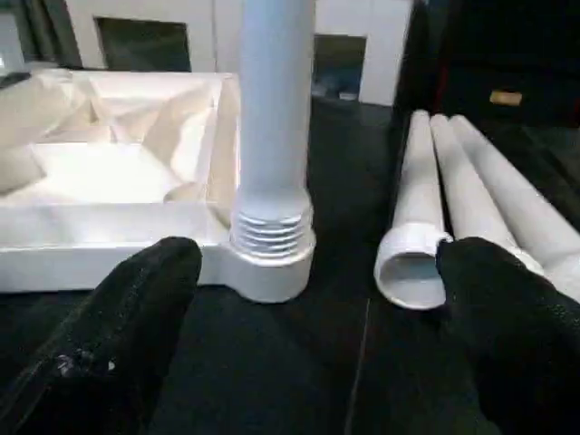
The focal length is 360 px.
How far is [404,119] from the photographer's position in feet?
2.14

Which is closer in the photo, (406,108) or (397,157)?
(397,157)

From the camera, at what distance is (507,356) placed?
0.07m

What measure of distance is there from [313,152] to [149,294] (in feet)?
1.45

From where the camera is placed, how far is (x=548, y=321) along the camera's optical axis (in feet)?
0.20

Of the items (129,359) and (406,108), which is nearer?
(129,359)

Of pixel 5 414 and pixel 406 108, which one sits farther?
pixel 406 108

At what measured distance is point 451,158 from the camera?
407 millimetres

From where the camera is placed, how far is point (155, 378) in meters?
0.07

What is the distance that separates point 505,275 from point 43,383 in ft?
0.28

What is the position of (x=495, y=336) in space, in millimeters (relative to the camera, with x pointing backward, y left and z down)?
(-72, -42, 23)

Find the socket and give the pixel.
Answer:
(272, 266)

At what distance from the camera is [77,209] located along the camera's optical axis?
24.8 centimetres

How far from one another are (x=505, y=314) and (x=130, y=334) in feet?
0.24

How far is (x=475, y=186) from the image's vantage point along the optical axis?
33.2 cm

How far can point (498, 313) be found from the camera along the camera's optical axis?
0.238 ft

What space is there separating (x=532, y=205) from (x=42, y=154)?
482 mm

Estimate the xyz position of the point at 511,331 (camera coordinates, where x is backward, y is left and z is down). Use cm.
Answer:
(-6.9, -4.3, 2.1)
